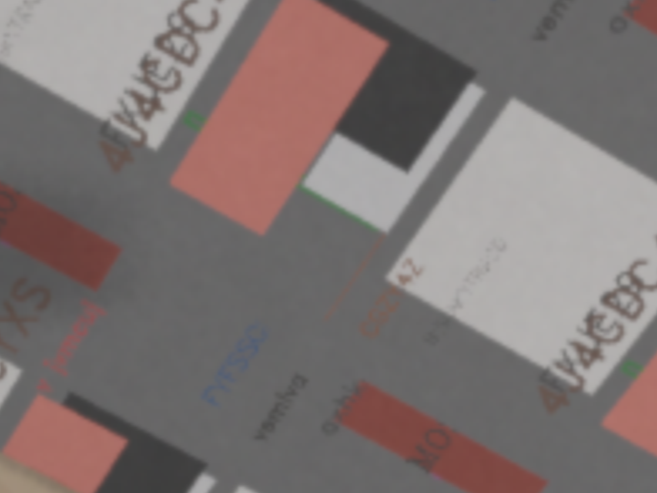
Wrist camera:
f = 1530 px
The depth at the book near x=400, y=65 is 152 mm.
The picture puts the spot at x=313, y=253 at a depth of 160 mm.
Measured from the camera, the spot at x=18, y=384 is 167 mm away.
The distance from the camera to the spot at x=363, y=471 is 172 mm.
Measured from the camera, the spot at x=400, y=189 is 157 mm away.
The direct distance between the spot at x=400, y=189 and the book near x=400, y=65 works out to 13 mm.
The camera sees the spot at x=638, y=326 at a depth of 164 mm.
